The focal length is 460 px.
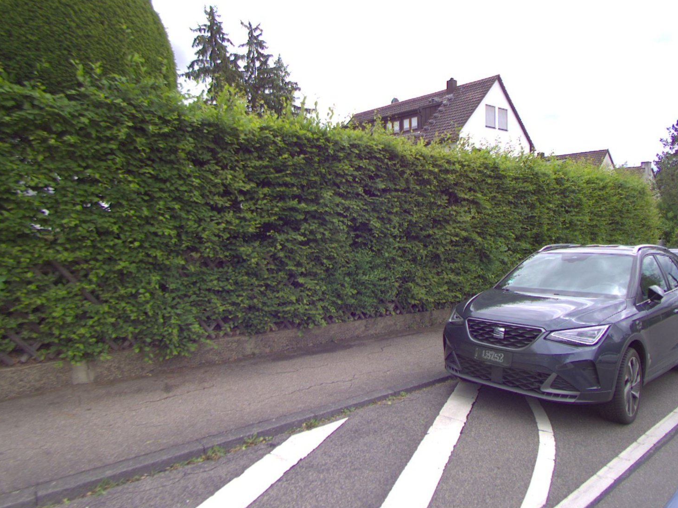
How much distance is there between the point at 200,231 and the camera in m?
5.00

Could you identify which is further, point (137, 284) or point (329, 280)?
point (329, 280)

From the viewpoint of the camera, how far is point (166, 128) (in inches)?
174

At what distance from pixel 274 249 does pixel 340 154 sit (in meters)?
1.51

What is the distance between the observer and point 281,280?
586 cm

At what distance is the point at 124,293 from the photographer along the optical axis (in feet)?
15.0

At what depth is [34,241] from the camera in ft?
13.4

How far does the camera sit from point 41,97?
151 inches

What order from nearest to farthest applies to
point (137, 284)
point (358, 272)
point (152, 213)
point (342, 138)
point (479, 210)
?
point (137, 284) < point (152, 213) < point (342, 138) < point (358, 272) < point (479, 210)

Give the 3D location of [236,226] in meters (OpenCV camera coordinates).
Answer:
(-1.17, -0.30, 5.22)

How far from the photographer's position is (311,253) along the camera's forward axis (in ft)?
20.1

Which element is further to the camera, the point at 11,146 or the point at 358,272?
the point at 358,272

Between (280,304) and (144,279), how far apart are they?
6.05 feet

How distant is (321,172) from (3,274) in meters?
3.53

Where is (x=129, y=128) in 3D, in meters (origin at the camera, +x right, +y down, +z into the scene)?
(-1.99, -1.14, 4.34)

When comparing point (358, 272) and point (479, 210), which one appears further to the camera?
point (479, 210)

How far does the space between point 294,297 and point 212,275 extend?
1166mm

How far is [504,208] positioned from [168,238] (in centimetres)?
635

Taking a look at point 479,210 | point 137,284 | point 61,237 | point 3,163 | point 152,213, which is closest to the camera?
point 3,163

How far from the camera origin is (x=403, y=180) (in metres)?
6.82

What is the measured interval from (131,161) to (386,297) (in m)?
4.16

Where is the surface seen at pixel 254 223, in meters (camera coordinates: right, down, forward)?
(-1.00, -0.35, 5.48)

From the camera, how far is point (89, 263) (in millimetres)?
4320
